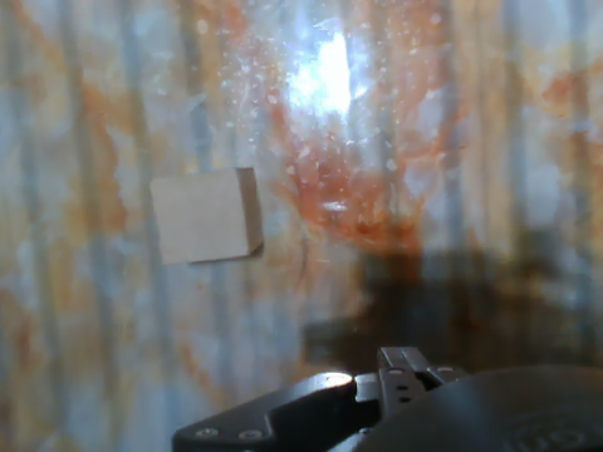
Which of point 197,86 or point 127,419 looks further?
point 127,419

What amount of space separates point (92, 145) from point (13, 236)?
9.6cm

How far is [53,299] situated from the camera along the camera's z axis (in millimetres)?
445

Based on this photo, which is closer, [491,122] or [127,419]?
[491,122]

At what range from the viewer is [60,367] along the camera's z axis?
0.45 metres

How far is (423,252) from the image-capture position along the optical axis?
422 millimetres

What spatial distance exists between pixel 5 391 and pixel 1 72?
248 millimetres

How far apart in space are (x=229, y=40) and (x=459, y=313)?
263mm

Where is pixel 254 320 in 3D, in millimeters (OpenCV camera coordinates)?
(-36, 73, 436)

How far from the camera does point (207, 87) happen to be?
0.42 m

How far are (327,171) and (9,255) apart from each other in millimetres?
255

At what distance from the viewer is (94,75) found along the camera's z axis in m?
0.42

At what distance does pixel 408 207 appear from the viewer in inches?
16.49

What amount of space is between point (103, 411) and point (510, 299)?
32.6 cm

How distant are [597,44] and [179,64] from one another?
29.6 cm

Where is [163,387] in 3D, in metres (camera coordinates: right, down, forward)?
(-0.108, 0.126, 0.446)

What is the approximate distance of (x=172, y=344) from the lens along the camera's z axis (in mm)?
442

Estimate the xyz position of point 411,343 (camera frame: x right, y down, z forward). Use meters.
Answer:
(0.083, 0.089, 0.430)

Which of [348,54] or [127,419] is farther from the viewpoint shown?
[127,419]

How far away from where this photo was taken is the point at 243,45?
0.41 metres

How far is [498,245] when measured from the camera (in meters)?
0.42
